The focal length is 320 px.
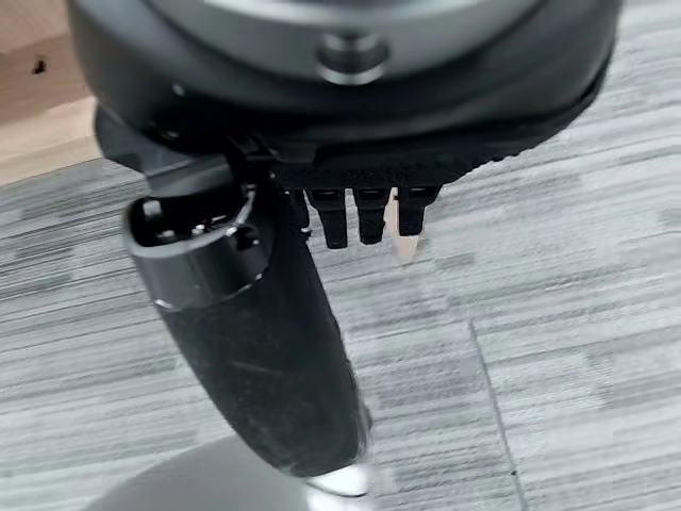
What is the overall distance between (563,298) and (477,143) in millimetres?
632

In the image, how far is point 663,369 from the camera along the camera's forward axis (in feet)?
1.69

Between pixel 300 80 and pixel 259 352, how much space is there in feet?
0.18

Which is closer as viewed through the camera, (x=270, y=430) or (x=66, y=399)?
(x=270, y=430)

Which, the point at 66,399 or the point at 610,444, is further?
the point at 66,399

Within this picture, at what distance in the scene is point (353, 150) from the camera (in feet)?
0.20

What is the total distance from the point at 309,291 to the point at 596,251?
26.99 inches

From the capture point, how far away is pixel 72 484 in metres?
0.61

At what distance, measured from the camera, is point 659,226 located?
574 mm

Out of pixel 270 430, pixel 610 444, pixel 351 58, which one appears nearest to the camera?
pixel 351 58

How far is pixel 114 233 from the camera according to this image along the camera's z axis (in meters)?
0.75

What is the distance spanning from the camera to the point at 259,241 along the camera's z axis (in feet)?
0.21

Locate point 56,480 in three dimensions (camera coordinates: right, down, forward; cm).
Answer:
(-55.1, 41.7, 61.9)

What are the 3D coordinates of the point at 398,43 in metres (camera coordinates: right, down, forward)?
(0.008, -0.031, 0.045)

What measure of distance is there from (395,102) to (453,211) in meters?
0.63

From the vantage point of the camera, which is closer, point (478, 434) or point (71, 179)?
point (478, 434)

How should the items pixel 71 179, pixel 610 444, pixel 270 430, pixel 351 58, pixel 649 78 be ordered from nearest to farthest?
pixel 351 58 → pixel 270 430 → pixel 610 444 → pixel 649 78 → pixel 71 179

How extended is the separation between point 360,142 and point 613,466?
69.1cm

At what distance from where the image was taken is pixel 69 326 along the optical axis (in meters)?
0.70

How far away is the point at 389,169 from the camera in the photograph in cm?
7.1

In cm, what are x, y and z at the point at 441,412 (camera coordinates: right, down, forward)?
(17.4, 24.9, 55.2)

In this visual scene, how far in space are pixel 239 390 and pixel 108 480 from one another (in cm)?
76.6

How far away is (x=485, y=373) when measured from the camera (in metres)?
0.55
